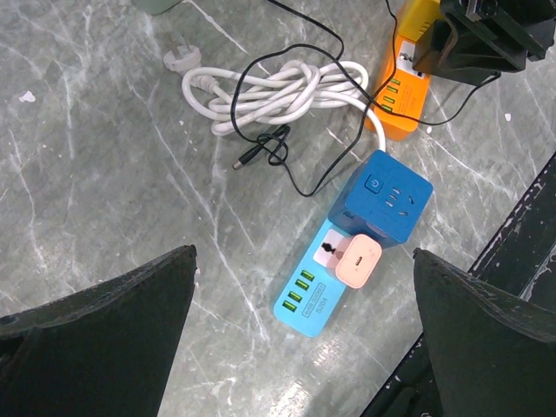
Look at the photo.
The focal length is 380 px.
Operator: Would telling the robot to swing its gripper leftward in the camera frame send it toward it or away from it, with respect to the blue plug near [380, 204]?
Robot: Away from it.
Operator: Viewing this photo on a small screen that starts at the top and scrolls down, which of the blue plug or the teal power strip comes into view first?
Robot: The blue plug.
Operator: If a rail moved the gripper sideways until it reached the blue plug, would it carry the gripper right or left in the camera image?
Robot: Right.
